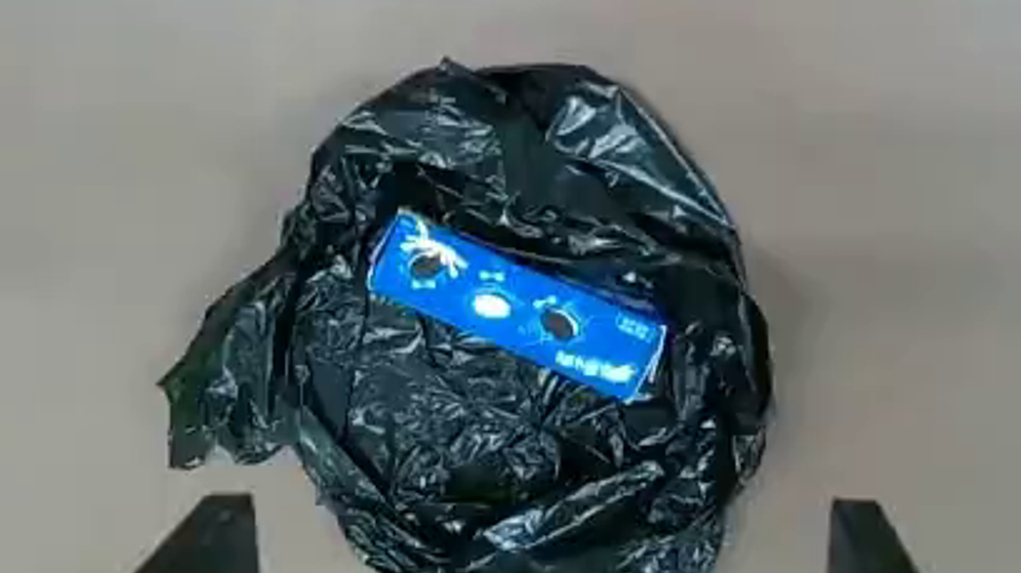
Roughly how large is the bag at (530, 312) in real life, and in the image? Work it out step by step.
Actual size ~ 35.8 cm
Edge pixels: (379, 572), (650, 110)
Apparent size = sqrt((650 - 379)**2 + (572 - 110)**2) = 536 px
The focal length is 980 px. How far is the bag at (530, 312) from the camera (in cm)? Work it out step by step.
Depth = focal length * actual size / apparent size = 980 * 35.8 / 536 = 65.5 cm
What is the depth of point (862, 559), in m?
0.122
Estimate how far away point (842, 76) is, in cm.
61.3
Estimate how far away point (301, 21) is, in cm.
60.9
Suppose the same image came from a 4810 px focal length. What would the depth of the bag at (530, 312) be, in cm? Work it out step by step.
Depth = focal length * actual size / apparent size = 4810 * 35.8 / 536 = 321.3 cm
